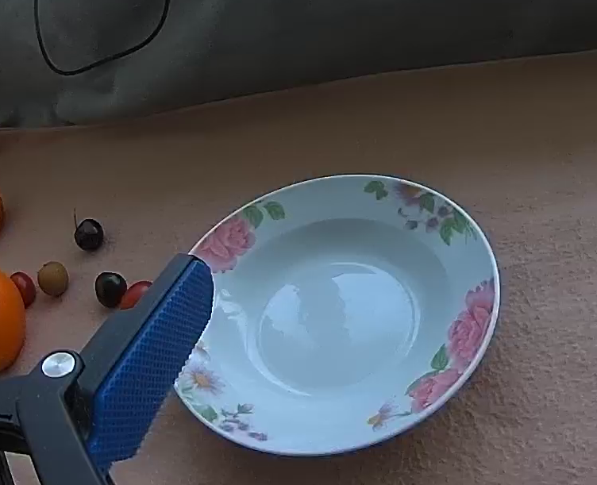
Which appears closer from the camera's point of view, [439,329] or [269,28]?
[439,329]

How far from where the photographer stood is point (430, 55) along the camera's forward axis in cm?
38.2

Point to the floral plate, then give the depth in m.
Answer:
[456,234], 0.257 m

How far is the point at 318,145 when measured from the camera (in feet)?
1.250

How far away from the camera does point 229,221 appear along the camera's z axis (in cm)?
31.1

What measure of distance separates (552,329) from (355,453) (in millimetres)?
116

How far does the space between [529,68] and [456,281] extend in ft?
0.769

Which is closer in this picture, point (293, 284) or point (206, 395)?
point (206, 395)

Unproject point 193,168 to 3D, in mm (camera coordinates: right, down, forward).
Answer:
(-90, -58, 406)

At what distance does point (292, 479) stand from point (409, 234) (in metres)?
0.152

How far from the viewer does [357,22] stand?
1.187 ft

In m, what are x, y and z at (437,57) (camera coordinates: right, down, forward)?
(0.117, -0.156, 0.383)

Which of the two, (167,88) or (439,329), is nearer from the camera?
(439,329)

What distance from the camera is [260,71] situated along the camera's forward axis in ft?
1.315

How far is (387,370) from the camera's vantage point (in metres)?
0.237

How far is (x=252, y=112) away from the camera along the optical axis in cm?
43.0

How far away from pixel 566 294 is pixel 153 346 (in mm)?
220

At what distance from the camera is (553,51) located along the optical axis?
362mm
